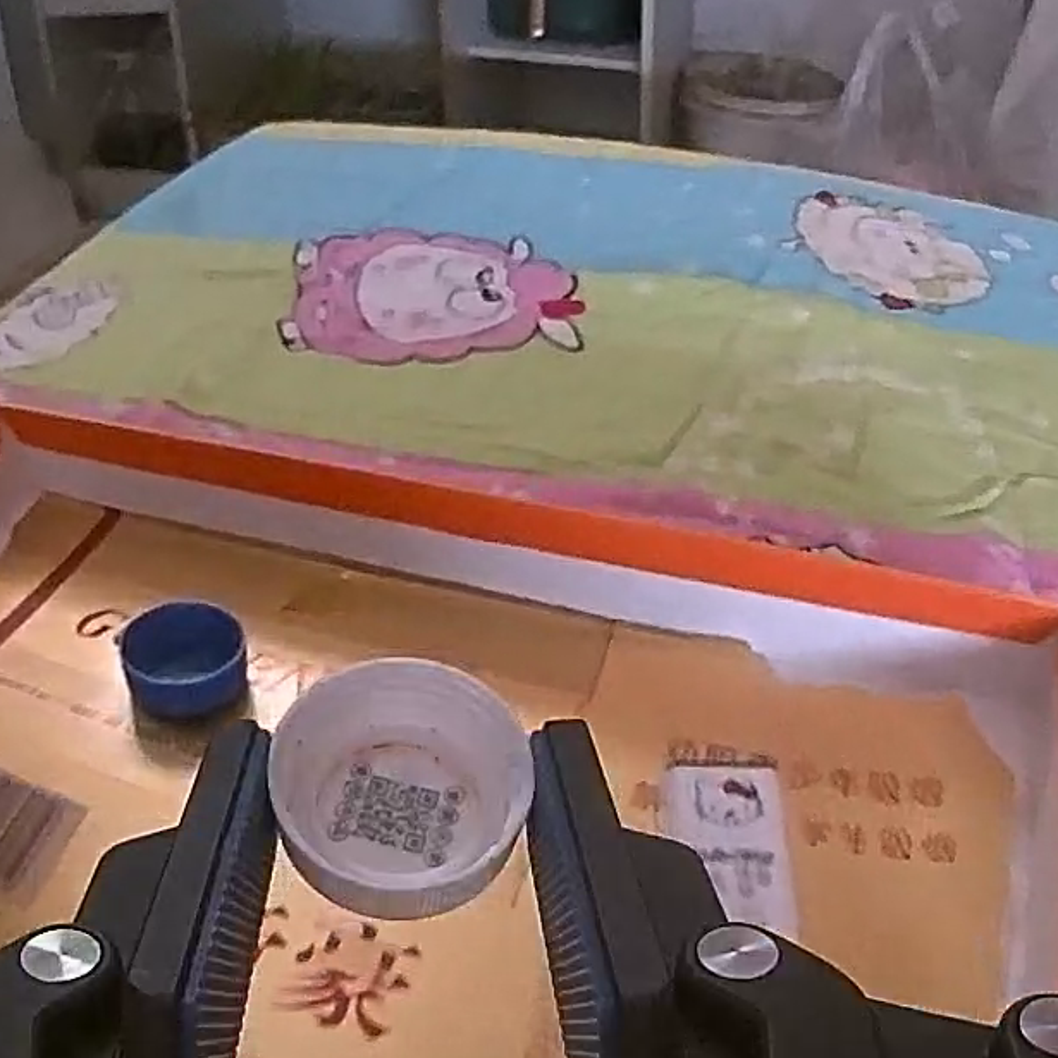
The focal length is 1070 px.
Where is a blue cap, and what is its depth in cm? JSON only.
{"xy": [184, 652], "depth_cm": 25.2}
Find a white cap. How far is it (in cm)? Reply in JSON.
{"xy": [405, 769], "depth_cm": 12.2}
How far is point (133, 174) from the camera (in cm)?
200.8
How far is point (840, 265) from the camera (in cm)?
40.7
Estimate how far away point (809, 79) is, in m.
1.67
